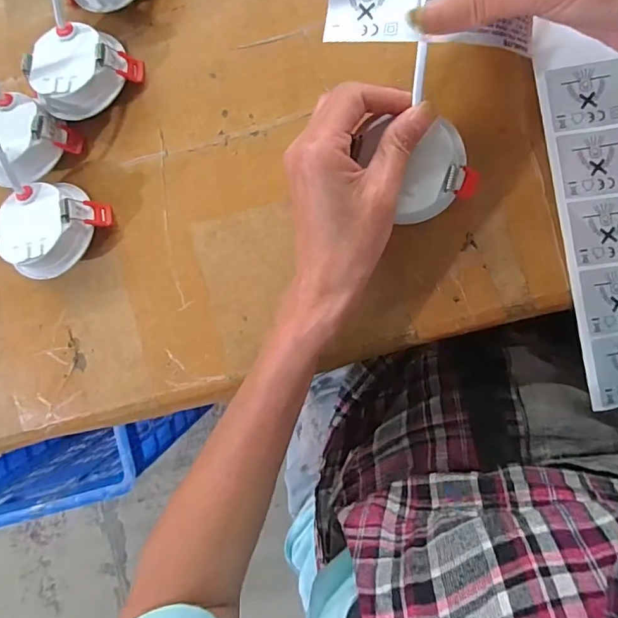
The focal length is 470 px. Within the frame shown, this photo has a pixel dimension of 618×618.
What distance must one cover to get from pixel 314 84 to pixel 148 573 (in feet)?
1.06

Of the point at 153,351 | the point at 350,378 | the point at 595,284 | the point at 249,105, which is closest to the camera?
the point at 595,284

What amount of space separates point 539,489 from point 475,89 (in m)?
0.25

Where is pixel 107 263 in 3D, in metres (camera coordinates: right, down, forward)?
(-0.150, -0.038, 0.354)

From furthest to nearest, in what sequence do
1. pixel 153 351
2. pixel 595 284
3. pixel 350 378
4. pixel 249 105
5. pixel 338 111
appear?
pixel 350 378
pixel 153 351
pixel 249 105
pixel 595 284
pixel 338 111

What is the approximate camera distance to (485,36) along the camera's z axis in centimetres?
22.8

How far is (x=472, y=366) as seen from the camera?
0.36m

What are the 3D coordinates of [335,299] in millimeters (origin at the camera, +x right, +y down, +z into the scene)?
(14, -8, 257)

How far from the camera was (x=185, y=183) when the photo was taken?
339 millimetres

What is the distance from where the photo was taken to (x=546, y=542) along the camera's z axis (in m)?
0.23

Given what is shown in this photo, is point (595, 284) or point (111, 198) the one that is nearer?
point (595, 284)

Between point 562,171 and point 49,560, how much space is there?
1608 millimetres

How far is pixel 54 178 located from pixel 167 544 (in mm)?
262

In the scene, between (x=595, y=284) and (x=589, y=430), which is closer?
(x=595, y=284)

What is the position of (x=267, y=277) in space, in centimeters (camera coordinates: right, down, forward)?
(-3.0, -2.6, 33.8)

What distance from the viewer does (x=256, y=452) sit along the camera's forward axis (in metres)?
0.29

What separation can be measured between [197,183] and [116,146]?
0.07m

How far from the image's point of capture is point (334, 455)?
0.42 m

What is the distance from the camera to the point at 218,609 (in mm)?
319

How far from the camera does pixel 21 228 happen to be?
0.33 metres

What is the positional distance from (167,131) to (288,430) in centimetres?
22.7

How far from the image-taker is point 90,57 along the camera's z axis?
1.013ft

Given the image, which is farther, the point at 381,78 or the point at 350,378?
the point at 350,378
